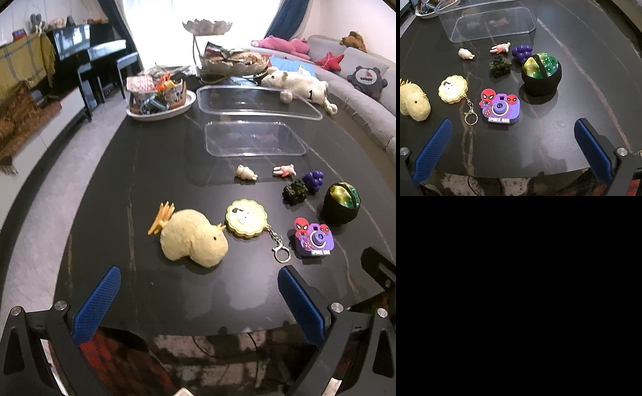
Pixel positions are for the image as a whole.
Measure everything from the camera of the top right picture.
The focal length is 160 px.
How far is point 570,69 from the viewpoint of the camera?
281mm

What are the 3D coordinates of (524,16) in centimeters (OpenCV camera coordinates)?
(0.9, -17.4, 30.2)

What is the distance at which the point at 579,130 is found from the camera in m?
0.108

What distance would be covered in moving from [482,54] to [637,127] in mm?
335

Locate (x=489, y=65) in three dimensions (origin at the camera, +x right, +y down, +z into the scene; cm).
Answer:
(-5.7, -5.8, 27.3)

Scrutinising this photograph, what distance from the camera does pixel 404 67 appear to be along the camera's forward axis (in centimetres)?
31.4

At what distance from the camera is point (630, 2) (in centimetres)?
68.6

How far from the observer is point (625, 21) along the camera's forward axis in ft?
3.202

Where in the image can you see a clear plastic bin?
(489,12)

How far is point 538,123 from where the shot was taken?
0.233 m

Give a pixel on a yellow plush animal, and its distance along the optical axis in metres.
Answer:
[413, 101], 0.212 metres

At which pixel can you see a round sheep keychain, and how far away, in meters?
(453,88), 0.257 meters

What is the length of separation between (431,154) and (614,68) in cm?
32.8

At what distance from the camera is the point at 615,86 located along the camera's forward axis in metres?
0.255

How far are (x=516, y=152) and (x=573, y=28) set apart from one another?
0.316 meters

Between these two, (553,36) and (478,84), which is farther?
(553,36)

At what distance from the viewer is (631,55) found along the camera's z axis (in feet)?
0.956

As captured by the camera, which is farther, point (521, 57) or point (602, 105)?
point (521, 57)

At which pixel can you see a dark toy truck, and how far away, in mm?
[501, 66], 266 mm

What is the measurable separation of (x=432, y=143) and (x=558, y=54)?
279 mm

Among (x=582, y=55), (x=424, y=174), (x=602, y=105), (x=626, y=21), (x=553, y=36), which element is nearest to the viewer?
(x=424, y=174)
